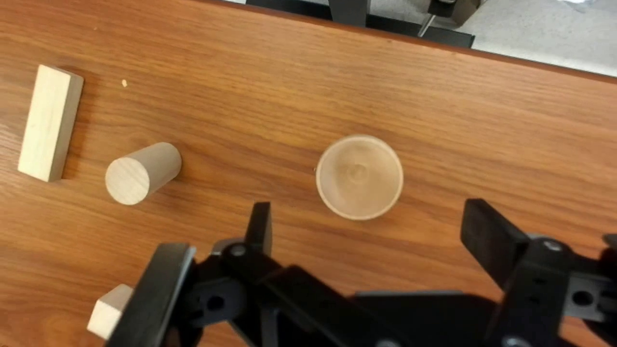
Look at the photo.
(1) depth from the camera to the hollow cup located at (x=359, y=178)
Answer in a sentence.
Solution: Along the camera's viewing axis, the hollow cup located at (x=359, y=178) is 27 centimetres out.
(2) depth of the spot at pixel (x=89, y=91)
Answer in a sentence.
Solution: Along the camera's viewing axis, the spot at pixel (x=89, y=91) is 30 centimetres out.
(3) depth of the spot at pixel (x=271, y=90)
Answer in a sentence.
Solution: Along the camera's viewing axis, the spot at pixel (x=271, y=90) is 28 centimetres out.
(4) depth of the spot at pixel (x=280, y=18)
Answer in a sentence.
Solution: Along the camera's viewing axis, the spot at pixel (x=280, y=18) is 27 centimetres out.
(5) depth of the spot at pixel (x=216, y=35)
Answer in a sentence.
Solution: Along the camera's viewing axis, the spot at pixel (x=216, y=35) is 28 centimetres out.
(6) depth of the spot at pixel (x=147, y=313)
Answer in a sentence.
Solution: Along the camera's viewing axis, the spot at pixel (x=147, y=313) is 9 centimetres out.
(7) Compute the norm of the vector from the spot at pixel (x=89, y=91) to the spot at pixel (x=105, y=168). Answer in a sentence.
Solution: The actual distance between the spot at pixel (x=89, y=91) and the spot at pixel (x=105, y=168) is close to 7 centimetres.
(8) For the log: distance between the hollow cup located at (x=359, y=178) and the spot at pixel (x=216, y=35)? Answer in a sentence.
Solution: The hollow cup located at (x=359, y=178) and the spot at pixel (x=216, y=35) sit about 16 centimetres from each other.
